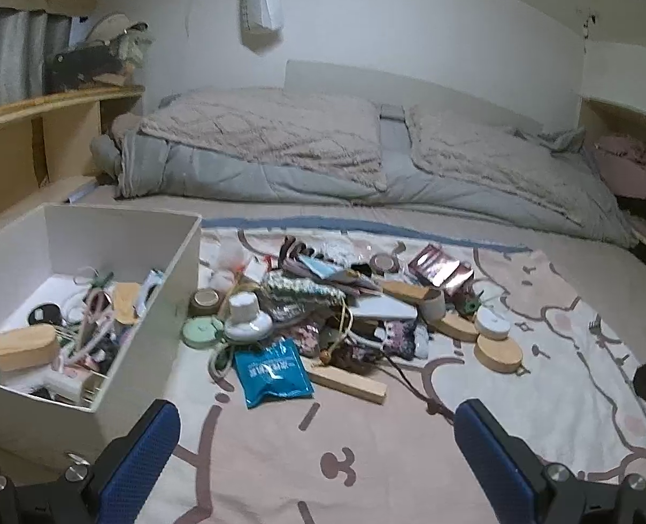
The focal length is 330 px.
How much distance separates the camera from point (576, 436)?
24.7 cm
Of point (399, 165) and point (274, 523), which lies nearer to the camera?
point (274, 523)
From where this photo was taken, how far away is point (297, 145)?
85.3 cm
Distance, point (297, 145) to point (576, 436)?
86.2 cm
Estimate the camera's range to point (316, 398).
29.0 cm
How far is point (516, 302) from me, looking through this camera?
49.3 cm
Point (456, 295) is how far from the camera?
43.6 cm
